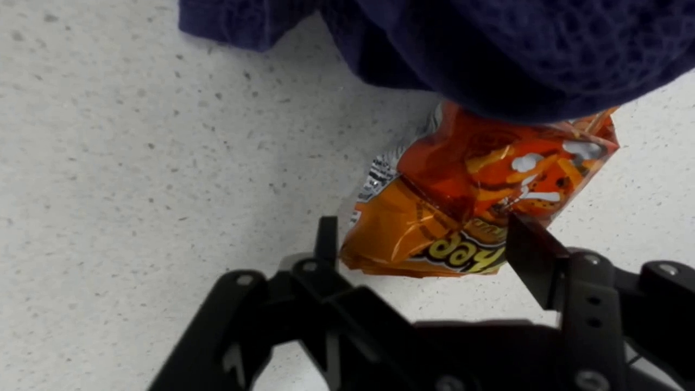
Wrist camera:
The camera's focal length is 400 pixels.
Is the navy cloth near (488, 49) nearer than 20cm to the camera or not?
Yes.
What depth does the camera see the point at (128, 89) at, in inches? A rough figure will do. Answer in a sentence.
From the viewpoint of this photo, the point at (128, 89) is 5in away.
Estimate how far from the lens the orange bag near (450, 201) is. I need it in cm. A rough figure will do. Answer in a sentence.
The distance from the camera to the orange bag near (450, 201) is 15cm.
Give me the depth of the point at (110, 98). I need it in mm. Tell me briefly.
Measured from the camera, the point at (110, 98) is 138mm away.
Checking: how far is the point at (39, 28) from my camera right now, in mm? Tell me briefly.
The point at (39, 28) is at a depth of 122mm.
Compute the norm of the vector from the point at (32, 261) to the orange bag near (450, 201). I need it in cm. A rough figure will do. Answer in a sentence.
In the real scene, the point at (32, 261) and the orange bag near (450, 201) are separated by 17cm, point to point.
